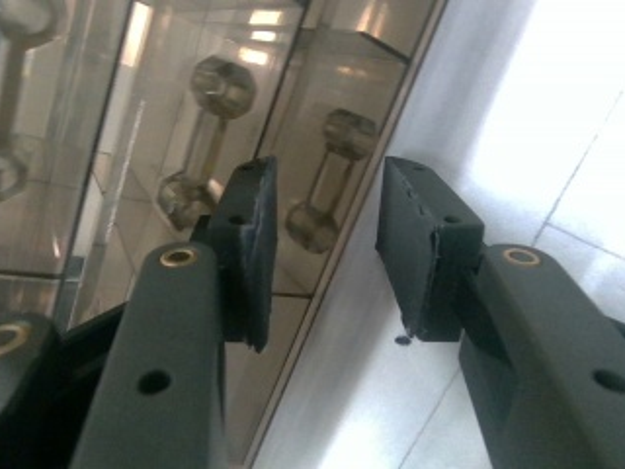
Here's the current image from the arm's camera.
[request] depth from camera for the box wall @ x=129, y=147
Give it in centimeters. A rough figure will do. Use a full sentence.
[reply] The depth of the box wall @ x=129, y=147 is 8 centimeters.
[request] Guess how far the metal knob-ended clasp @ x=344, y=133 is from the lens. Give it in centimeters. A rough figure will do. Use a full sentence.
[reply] The range from the camera to the metal knob-ended clasp @ x=344, y=133 is 10 centimeters.
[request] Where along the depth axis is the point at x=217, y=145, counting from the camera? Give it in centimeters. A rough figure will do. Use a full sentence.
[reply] The distance from the camera to the point at x=217, y=145 is 9 centimeters.
